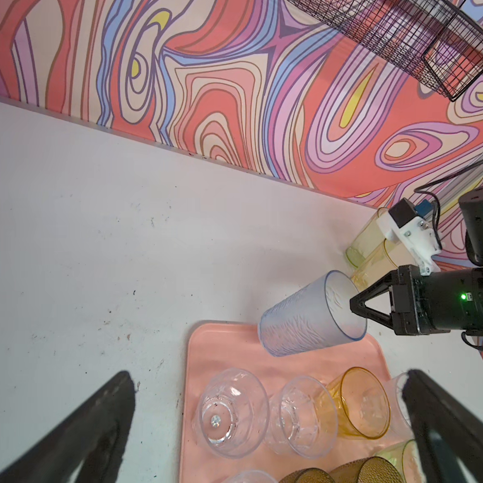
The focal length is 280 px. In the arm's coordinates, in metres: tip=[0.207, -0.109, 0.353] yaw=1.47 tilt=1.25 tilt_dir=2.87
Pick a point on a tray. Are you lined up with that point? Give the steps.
Tray: at (223, 345)
Going straight down, the gripper lands at: (138, 468)
Error right in the image: about 0.085 m
Error up in the image: about 0.143 m
Image right, in the arm's axes = (cos(yaw), sin(yaw)) = (cos(1.47), sin(1.47)) = (0.101, 0.995)
Image up, in the arm's axes = (-sin(yaw), cos(yaw)) = (-0.995, 0.101)
Move = error right * image right + error up * image up = 0.085 * (0.101, 0.995) + 0.143 * (-0.995, 0.101) = (-0.134, 0.099) m
New position = tip + move = (0.207, -0.109) + (-0.134, 0.099) = (0.073, -0.010) m
Distance to move = sqrt((-0.134)^2 + 0.099^2) = 0.167 m
Lined up (within 0.02 m)? 0.167 >= 0.02, so no
